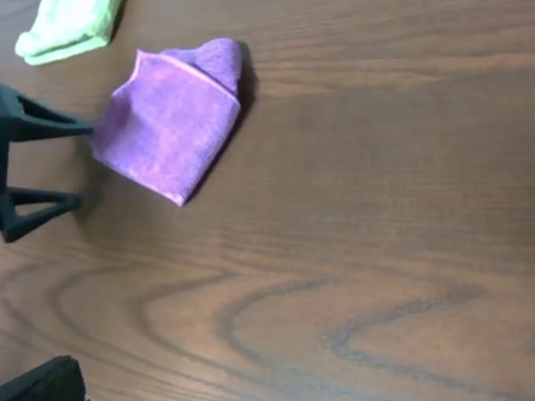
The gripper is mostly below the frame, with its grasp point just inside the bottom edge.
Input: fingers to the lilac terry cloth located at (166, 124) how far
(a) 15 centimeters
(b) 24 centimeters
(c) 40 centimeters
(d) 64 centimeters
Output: c
